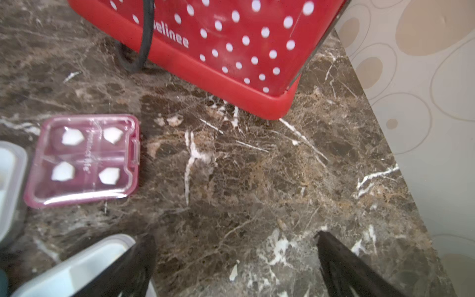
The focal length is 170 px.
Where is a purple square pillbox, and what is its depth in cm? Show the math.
Pixel: (83, 159)
Opposite edges: (80, 114), (82, 203)
Size in the image = √((82 - 80)² + (203 - 114)²) = 89 px
True size ≈ 7.0 cm
Distance = focal length · true size / size in the image = 170 · 7.0 / 89 = 13.4 cm
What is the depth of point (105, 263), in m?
0.112
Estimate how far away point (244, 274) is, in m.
0.145
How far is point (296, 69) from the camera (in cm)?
14.7
